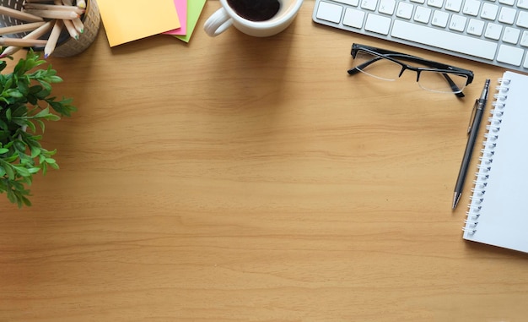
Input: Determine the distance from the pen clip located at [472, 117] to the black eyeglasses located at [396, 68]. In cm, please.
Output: approximately 9.4 cm
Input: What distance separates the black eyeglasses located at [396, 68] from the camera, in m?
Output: approximately 0.795 m
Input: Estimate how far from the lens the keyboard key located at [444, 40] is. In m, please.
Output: approximately 0.779 m
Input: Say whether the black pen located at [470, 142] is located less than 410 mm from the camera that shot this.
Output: no
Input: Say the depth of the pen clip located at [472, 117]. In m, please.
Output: approximately 0.792 m
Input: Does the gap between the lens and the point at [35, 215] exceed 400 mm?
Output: yes
